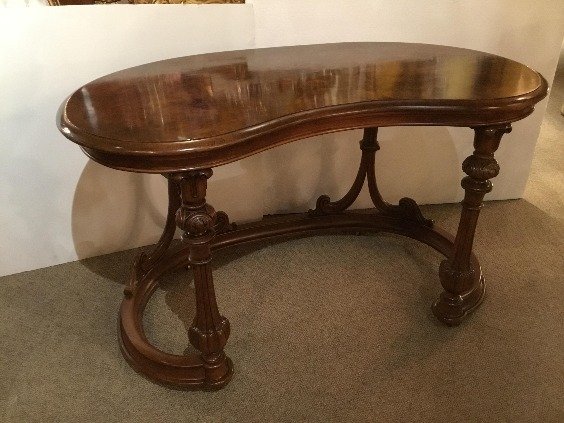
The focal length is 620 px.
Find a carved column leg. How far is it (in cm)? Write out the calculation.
Location: (201, 262)
Edge pixels: (190, 172), (216, 384)
Apparent size = √((216 - 190)² + (384 - 172)²) = 214 px
Actual size ≈ 52.0 cm
Depth = focal length × actual size / apparent size = 620 × 52.0 / 214 = 150.7 cm
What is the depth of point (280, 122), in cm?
140.1
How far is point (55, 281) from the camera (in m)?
2.023
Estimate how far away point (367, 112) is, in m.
1.502
